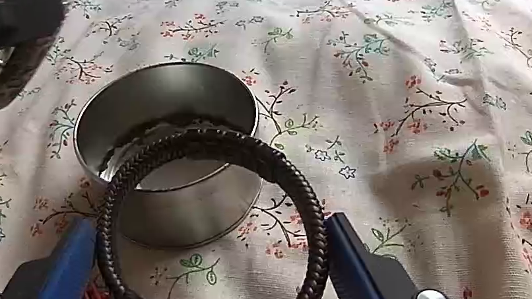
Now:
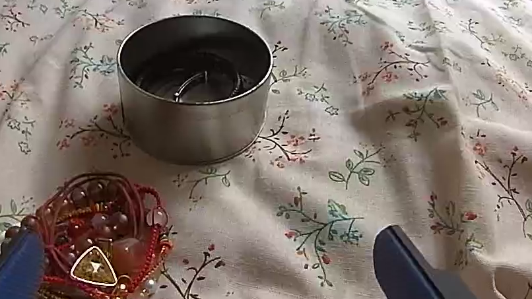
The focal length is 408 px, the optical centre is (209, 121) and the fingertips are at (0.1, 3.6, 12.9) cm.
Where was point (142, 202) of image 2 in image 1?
out of view
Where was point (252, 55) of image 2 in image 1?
[237, 116]
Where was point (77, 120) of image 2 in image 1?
[51, 200]
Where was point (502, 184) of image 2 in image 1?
out of view
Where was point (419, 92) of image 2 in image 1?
[453, 148]
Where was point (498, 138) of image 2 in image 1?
out of view
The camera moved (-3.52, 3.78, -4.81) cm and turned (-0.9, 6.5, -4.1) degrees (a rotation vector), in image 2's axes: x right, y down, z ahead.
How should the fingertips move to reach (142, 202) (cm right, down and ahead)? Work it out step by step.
Match in image 1: out of view, so can't triangulate
Depth by eye ≈ 21.0 cm
Right of the camera = (x - centre x) × depth / focal length = (142 - 209) × 21.0 / 408 = -3.4 cm
Down from the camera = (y - centre y) × depth / focal length = (202 - 121) × 21.0 / 408 = 4.2 cm
Offset = (right, down, depth) - fingertips = (-3.4, 4.2, 21.0) - (0.1, 3.6, 12.9) = (-3.5, 0.6, 8.1) cm
Between the fingers? no
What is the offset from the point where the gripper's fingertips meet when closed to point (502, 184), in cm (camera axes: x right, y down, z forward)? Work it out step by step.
Match in image 1: out of view, so can't triangulate
Depth by eye ≈ 19.3 cm
Right of the camera ≈ 17.4 cm
Down from the camera ≈ 3.7 cm
Offset = (right, down, depth) - fingertips = (17.4, 3.7, 19.3) - (0.1, 3.6, 12.9) = (17.3, 0.1, 6.4) cm
Between the fingers? no
